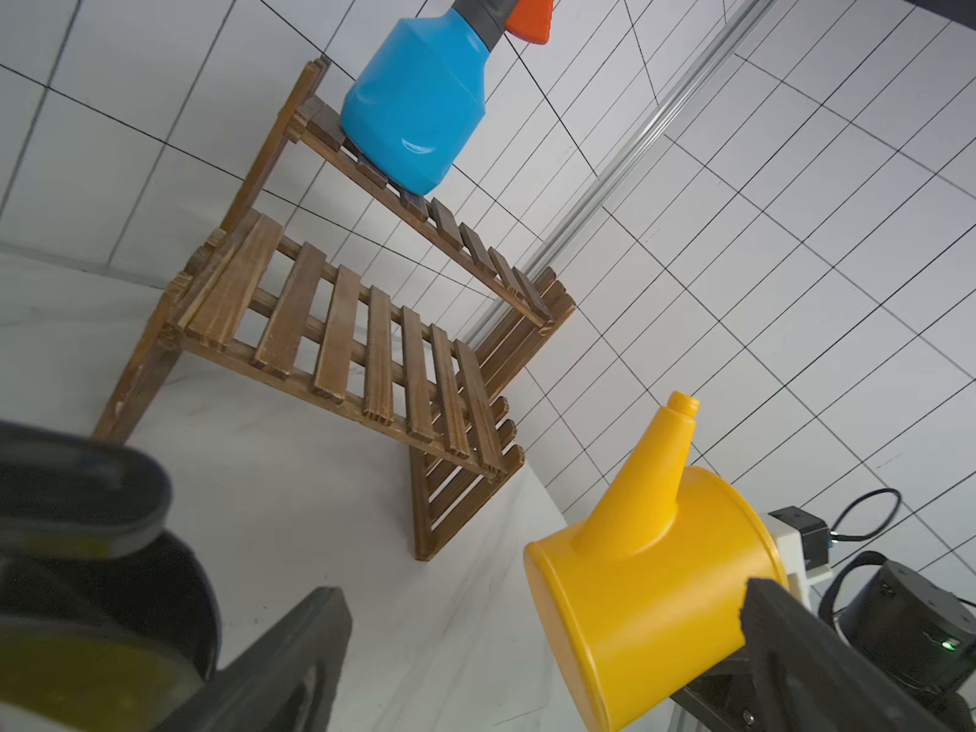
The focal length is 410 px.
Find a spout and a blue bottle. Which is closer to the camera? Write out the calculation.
Spout: pixel (632, 516), depth: about 18.3 cm
Blue bottle: pixel (412, 110), depth: about 32.0 cm
Compare the depths: 18.3 < 32.0
Closer to the camera: spout
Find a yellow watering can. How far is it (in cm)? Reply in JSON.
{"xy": [636, 577], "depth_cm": 17.7}
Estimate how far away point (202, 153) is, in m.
0.407
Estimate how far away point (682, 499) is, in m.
0.198
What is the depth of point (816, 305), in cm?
62.8
